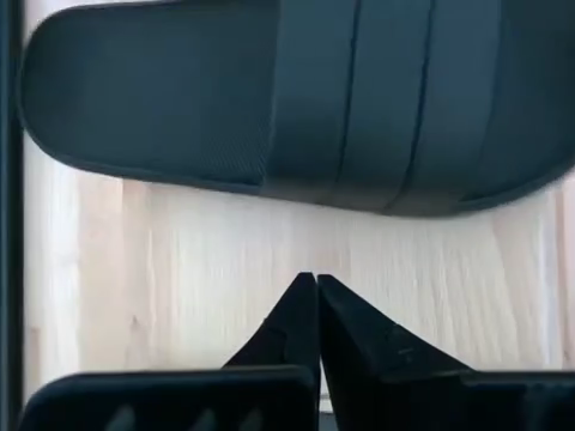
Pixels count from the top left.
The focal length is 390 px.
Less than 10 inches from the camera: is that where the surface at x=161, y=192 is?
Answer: No.
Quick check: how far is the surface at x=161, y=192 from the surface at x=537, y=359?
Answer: Around 13.8 inches.
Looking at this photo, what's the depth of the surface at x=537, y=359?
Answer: Around 12.1 inches.
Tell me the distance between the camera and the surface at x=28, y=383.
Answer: Around 15.1 inches.
